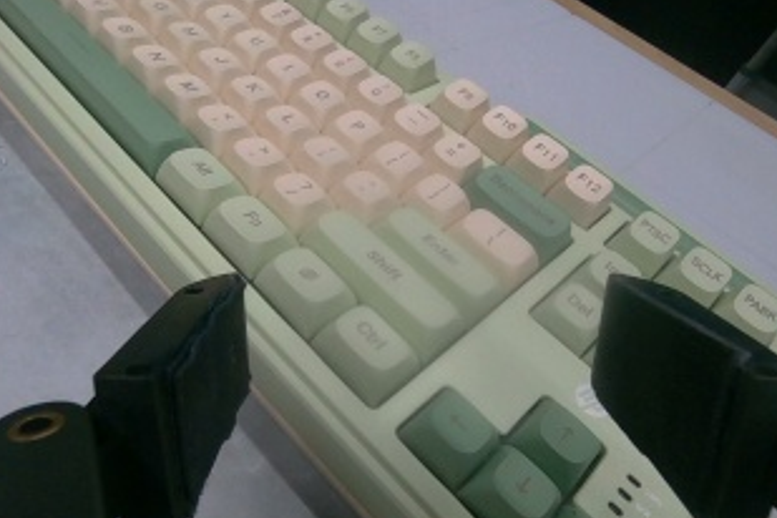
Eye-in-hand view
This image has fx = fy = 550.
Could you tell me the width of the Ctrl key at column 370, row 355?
0.022 m
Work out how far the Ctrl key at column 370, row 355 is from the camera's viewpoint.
0.131 m
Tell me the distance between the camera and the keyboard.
0.177 m
